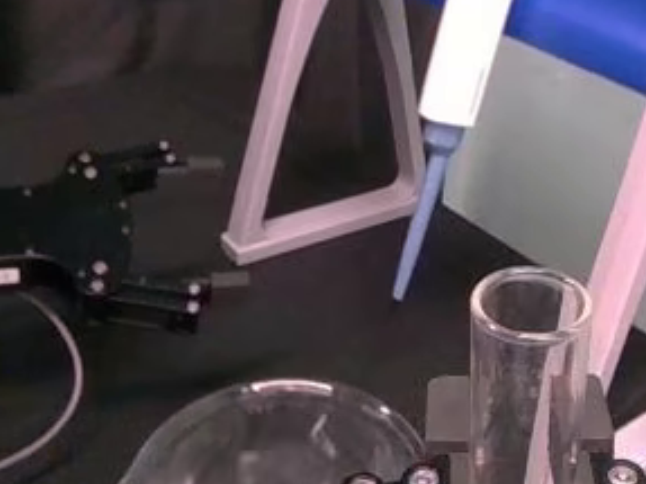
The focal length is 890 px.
Which sits further from the lens, the point at x=462, y=163 or the point at x=507, y=287? Answer: the point at x=462, y=163
Locate the test tube with one point. Answer: x=532, y=408
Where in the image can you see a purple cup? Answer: I can't spot any purple cup.
